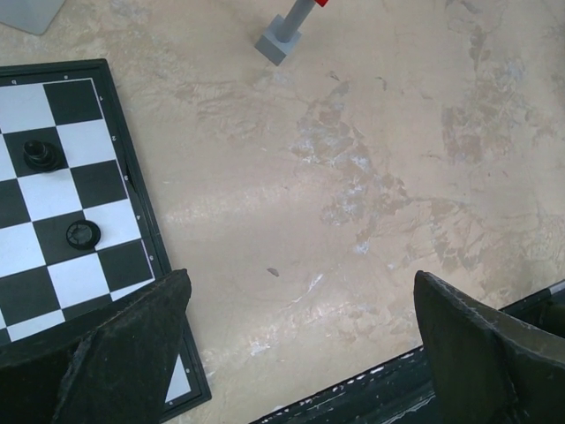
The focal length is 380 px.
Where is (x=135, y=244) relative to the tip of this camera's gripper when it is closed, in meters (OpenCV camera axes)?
(-0.134, 0.002, 0.193)

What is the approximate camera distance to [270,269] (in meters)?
0.402

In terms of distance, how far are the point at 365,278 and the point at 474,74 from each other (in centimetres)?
34.5

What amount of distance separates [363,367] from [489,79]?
0.450 meters

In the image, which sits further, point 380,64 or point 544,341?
point 380,64

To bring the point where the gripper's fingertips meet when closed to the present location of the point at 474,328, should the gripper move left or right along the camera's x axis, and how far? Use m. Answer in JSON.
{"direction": "right", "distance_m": 0.039}

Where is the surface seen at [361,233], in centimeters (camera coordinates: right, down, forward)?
(9.4, 2.6, 44.3)

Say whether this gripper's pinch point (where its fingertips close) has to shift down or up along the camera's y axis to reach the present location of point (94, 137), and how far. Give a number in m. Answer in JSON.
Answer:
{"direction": "up", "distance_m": 0.088}

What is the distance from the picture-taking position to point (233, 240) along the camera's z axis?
39.1 cm

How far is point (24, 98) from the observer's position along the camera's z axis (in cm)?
32.2

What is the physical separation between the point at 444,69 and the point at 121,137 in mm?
422

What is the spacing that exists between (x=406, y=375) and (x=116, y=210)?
0.370m

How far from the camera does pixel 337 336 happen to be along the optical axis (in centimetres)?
42.3

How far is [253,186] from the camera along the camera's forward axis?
40.3 centimetres

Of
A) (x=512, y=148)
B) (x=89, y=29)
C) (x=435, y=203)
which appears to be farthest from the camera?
(x=512, y=148)

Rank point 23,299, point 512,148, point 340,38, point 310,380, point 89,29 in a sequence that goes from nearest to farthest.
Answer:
point 23,299
point 89,29
point 310,380
point 340,38
point 512,148

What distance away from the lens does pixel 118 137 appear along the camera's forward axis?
0.343 m

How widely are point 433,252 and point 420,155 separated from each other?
12.7 centimetres

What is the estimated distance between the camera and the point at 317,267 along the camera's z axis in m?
0.420

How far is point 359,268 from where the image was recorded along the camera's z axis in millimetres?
439

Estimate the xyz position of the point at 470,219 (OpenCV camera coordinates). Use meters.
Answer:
(0.264, 0.011, 0.505)

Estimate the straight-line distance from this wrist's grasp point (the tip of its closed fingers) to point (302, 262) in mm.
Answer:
269

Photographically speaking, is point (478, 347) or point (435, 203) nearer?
point (478, 347)

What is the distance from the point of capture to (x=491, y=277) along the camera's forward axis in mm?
511

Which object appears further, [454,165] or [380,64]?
[454,165]

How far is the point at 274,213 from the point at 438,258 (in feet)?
0.763

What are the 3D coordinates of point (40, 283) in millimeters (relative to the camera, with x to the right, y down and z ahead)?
(-188, 57, 315)
